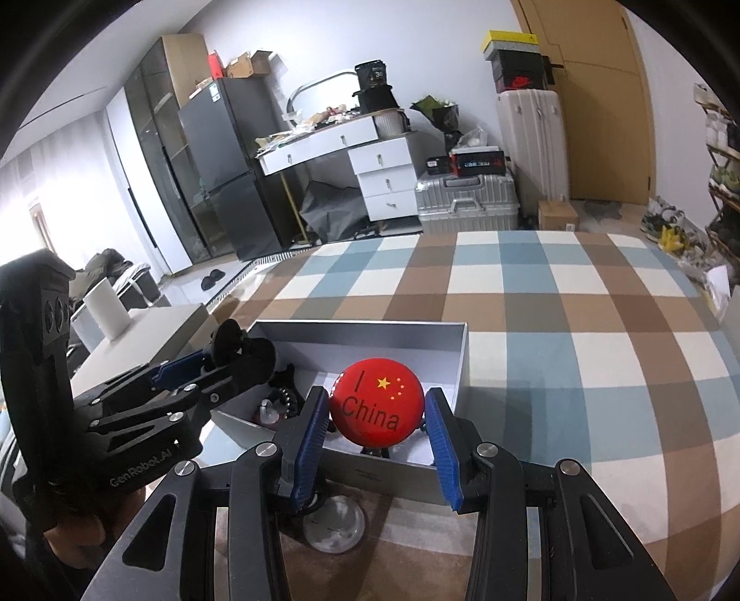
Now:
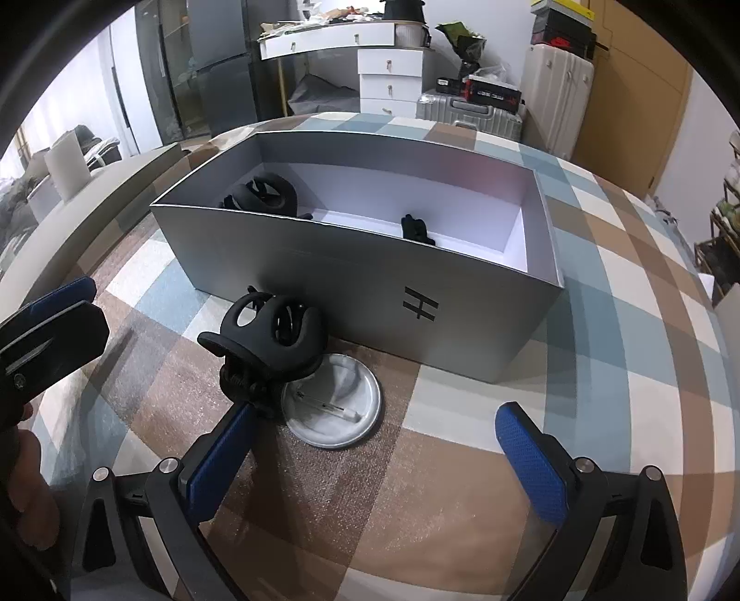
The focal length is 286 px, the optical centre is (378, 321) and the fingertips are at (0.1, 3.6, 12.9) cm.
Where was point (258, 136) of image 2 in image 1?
[259, 326]
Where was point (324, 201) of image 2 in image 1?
[324, 367]
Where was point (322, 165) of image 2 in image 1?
[314, 343]
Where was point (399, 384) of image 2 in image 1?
[378, 511]
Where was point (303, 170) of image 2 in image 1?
[301, 348]
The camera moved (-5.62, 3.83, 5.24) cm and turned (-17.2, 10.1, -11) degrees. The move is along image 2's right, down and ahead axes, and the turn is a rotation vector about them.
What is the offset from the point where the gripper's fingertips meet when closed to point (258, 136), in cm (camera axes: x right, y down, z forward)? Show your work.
Same point in image 1: (259, 326)
Lens distortion: too large to triangulate
Estimated depth ≈ 15.3 cm
Right of the camera ≈ -8.2 cm
Down from the camera ≈ -12.7 cm
From the fingertips = (right, down, depth) - fingertips = (-8.2, -12.7, 15.3) - (0.1, 3.6, 12.9) = (-8.3, -16.3, 2.4) cm
Is that point where the fingertips would close? no
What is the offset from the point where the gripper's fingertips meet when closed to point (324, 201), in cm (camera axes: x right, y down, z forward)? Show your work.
Same point in image 1: (324, 367)
Lens distortion: too large to triangulate
Estimated depth ≈ 18.7 cm
Right of the camera ≈ -3.8 cm
Down from the camera ≈ -8.5 cm
From the fingertips = (right, down, depth) - fingertips = (-3.8, -8.5, 18.7) - (0.1, 3.6, 12.9) = (-3.9, -12.1, 5.8) cm
Is that point where the fingertips would close? no
